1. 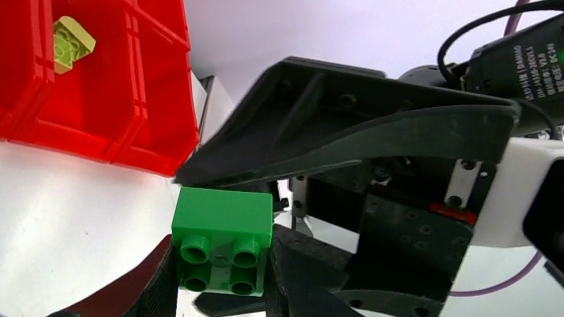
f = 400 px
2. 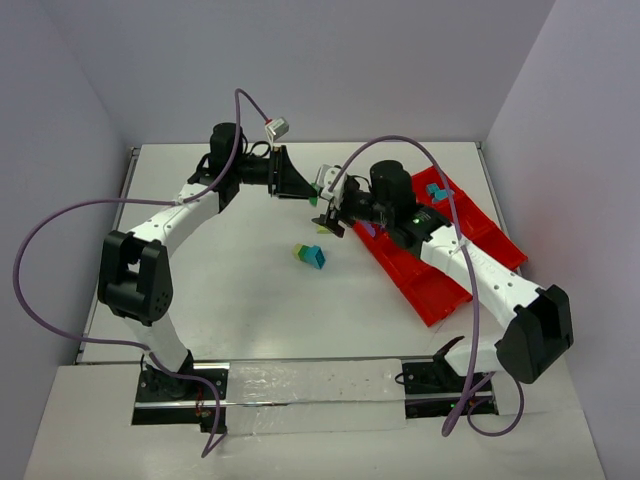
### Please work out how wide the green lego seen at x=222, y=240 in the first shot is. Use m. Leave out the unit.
0.03

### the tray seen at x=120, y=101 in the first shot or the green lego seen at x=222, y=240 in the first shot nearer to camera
green lego

